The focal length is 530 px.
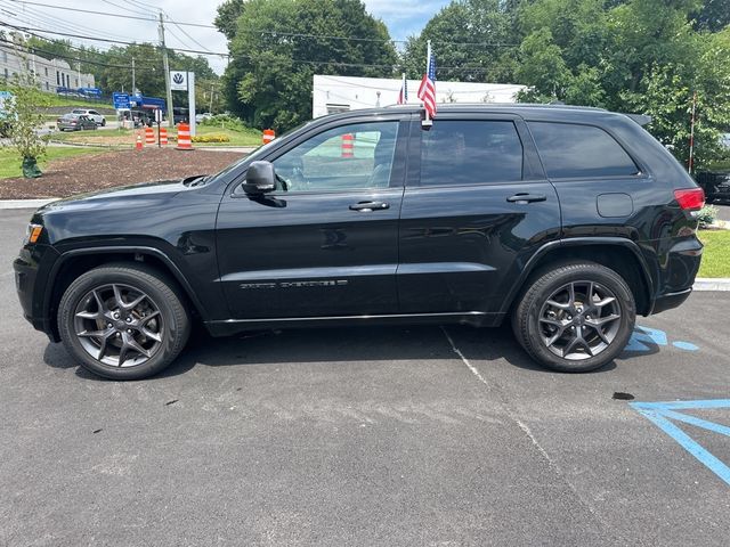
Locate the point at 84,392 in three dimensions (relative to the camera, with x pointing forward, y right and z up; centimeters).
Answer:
(368, -193, -82)

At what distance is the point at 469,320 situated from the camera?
3986 mm

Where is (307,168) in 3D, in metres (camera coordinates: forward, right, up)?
(3.85, -0.42, 0.76)

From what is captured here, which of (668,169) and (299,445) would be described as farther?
(668,169)

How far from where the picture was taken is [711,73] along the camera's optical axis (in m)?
15.8

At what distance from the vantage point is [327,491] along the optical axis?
8.67 feet

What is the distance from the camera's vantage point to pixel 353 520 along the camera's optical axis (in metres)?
2.45

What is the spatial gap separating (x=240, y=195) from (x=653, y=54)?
1759 cm

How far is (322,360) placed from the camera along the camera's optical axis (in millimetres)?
4188

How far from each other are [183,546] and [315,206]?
218 cm

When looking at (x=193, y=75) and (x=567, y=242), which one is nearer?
(x=567, y=242)

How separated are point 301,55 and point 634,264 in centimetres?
6667

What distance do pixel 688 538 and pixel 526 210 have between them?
2.16 metres

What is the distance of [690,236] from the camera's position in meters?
3.95

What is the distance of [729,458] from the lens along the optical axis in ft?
9.64

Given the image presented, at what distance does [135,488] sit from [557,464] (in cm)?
220

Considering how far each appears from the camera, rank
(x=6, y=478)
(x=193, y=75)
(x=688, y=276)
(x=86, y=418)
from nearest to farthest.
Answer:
(x=6, y=478) → (x=86, y=418) → (x=688, y=276) → (x=193, y=75)

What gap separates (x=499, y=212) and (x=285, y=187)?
1.51m

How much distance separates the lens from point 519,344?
14.4ft

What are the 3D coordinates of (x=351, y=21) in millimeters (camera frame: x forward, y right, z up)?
(67312, -1658, 31930)

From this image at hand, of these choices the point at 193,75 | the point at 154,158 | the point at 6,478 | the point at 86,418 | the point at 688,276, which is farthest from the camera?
the point at 193,75

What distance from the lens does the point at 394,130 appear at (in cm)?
384

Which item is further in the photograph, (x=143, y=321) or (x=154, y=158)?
(x=154, y=158)
